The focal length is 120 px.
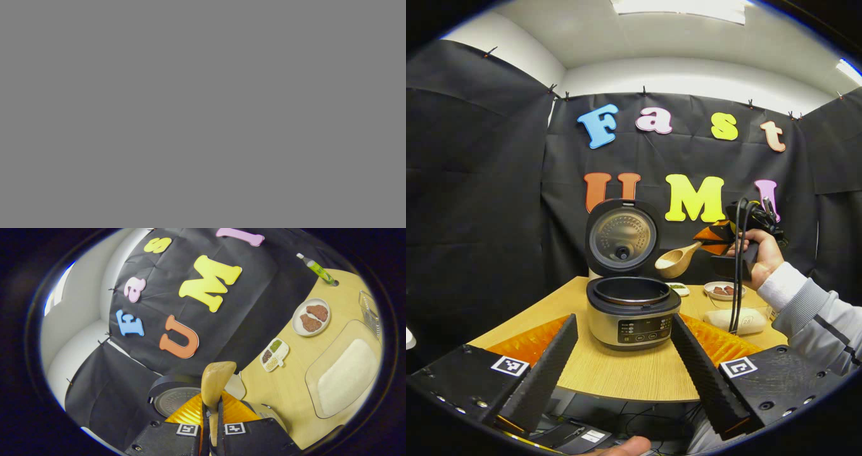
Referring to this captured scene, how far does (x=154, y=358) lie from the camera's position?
0.90m

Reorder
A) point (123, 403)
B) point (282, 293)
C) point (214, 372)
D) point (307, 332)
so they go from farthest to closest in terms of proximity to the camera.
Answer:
1. point (123, 403)
2. point (282, 293)
3. point (307, 332)
4. point (214, 372)

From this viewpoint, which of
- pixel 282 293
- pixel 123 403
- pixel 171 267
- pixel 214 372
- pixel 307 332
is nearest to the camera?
pixel 214 372

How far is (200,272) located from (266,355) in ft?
2.17

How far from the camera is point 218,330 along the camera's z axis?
0.69 metres

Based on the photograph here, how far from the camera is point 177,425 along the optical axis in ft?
0.19

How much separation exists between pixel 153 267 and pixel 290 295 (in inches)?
36.00

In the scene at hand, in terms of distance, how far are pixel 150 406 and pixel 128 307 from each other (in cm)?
87.5

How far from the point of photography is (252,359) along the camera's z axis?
71.2 cm

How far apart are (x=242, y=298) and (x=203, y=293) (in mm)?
223

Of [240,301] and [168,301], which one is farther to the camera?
[168,301]

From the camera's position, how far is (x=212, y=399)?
10.4 centimetres

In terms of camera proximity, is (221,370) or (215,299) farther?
(215,299)

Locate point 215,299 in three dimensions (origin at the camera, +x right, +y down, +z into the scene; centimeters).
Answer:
(7.3, -28.2, 62.4)

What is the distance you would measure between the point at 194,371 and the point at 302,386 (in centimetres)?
74.9

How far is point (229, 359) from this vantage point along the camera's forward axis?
757mm

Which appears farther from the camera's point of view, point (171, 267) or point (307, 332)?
point (171, 267)

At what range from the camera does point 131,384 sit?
793mm

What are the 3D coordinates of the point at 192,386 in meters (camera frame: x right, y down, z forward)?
(-0.024, 0.116, 0.244)

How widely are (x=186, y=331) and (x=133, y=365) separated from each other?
571 millimetres

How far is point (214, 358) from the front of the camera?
78.0 cm

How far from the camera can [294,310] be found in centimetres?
50.1

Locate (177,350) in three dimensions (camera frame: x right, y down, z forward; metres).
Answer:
(-0.194, 0.070, 0.833)
